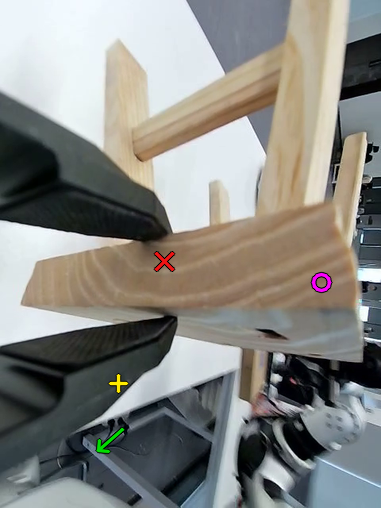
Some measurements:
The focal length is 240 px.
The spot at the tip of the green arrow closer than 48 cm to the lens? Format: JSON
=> {"value": false}
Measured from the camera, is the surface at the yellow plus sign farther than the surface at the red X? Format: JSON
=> {"value": false}
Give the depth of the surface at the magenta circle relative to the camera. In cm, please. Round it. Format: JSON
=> {"value_cm": 6}
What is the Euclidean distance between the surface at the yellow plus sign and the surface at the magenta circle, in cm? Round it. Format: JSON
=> {"value_cm": 6}
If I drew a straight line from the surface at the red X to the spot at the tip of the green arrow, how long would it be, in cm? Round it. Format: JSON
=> {"value_cm": 115}
